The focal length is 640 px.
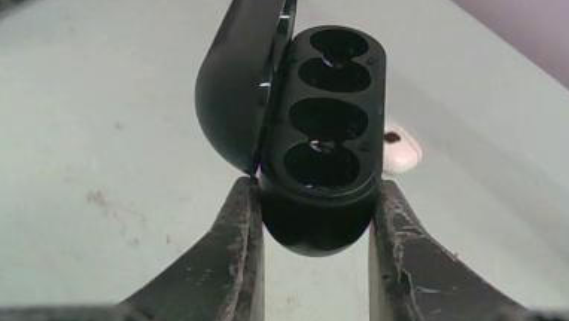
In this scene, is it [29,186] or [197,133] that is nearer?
[29,186]

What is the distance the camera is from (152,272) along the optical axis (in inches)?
15.34

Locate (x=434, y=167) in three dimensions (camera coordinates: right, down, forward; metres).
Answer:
(0.133, 0.006, 0.559)

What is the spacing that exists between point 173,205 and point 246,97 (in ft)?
1.064

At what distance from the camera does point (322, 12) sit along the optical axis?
701 millimetres

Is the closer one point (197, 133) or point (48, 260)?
point (48, 260)

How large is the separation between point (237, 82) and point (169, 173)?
343 millimetres

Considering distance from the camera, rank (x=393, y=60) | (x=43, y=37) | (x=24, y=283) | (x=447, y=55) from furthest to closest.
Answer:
(x=447, y=55) → (x=393, y=60) → (x=43, y=37) → (x=24, y=283)

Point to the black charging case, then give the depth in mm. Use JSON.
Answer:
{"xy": [320, 107], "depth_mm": 131}

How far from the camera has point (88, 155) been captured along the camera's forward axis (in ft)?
1.437

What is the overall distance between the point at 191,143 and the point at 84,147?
0.076 m

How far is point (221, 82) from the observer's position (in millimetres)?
118

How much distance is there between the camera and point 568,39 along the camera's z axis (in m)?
0.806

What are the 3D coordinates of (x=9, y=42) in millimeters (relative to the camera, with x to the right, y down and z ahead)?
(-205, -90, 493)

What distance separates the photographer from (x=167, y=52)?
0.550 m

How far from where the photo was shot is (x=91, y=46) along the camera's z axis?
1.711ft

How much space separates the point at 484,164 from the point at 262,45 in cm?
51.0

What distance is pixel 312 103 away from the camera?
13.0 centimetres
